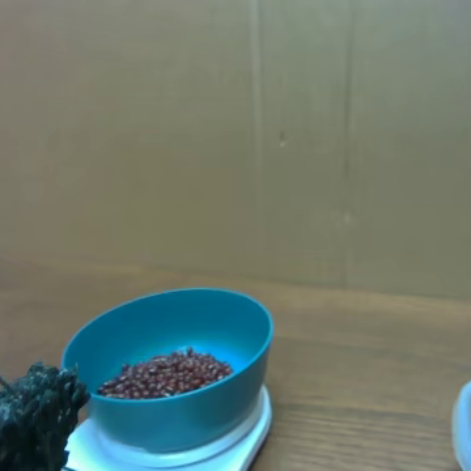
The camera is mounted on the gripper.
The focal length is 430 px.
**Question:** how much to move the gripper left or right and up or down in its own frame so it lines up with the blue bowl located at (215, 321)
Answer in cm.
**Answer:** left: 7.1, then down: 18.1

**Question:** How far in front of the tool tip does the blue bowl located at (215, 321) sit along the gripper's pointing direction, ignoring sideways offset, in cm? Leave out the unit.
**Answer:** 27.3

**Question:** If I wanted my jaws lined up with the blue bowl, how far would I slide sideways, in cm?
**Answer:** left: 7.1

